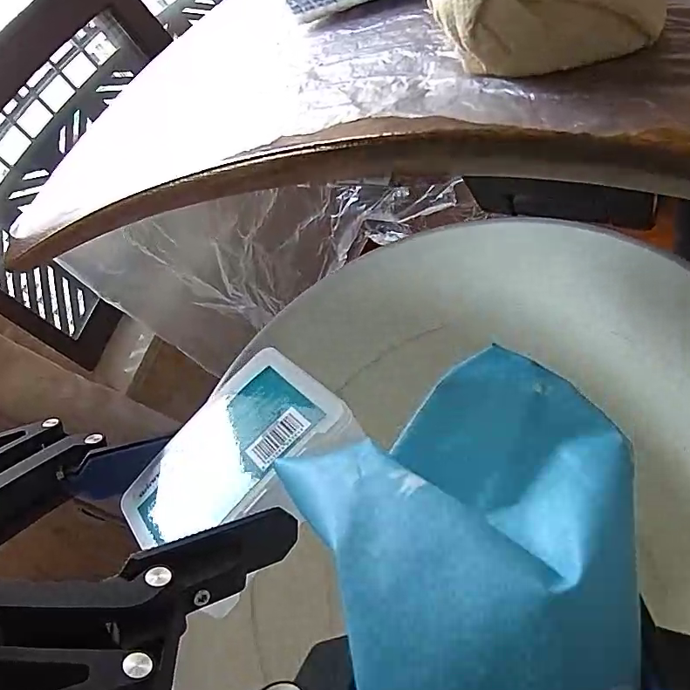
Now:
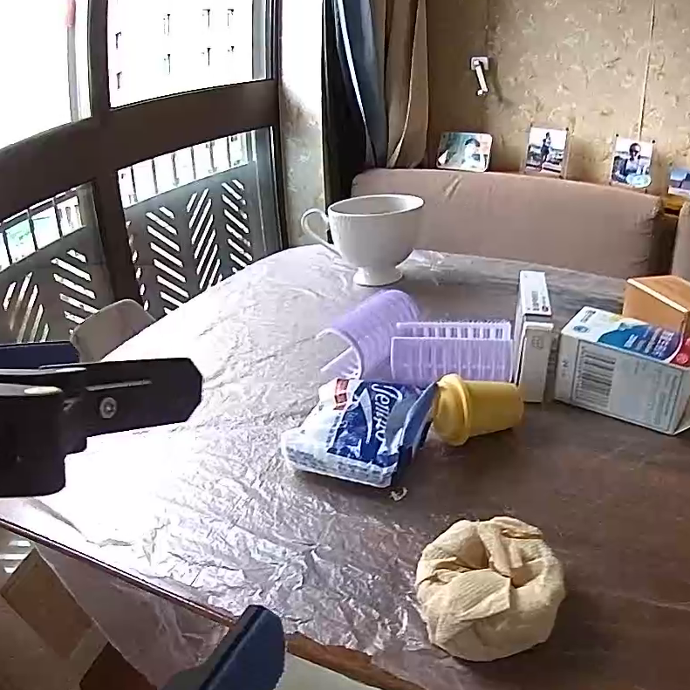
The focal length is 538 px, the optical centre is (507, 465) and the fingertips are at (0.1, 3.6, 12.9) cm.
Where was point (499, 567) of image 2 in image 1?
out of view
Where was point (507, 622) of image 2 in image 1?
out of view
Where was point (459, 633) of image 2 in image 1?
[486, 2]
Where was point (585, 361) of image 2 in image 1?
out of view
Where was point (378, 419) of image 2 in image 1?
out of view
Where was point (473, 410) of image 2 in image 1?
out of view
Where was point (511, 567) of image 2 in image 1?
out of view
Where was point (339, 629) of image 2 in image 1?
[337, 109]
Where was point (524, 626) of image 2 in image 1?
out of view
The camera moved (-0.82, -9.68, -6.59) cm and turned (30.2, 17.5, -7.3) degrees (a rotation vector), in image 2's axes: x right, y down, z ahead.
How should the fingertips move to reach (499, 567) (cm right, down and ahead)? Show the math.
Same point in image 1: out of view, so can't triangulate
Estimated depth ≈ 19.3 cm
Right of the camera = (x - centre x) · depth / focal length = (499 - 507) · 19.3 / 538 = -0.3 cm
Down from the camera = (y - centre y) · depth / focal length = (567 - 465) · 19.3 / 538 = 3.7 cm
Offset = (right, down, depth) - fingertips = (-0.3, 3.7, 19.3) - (0.1, 3.6, 12.9) = (-0.4, 0.1, 6.4) cm
Would the fingertips close on that exact spot? no
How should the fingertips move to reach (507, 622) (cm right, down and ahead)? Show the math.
Same point in image 1: out of view, so can't triangulate
Estimated depth ≈ 17.3 cm
Right of the camera ≈ 0.0 cm
Down from the camera ≈ 5.2 cm
Offset = (right, down, depth) - fingertips = (0.0, 5.2, 17.3) - (0.1, 3.6, 12.9) = (-0.1, 1.6, 4.4) cm
Would the fingertips close on that exact spot? no
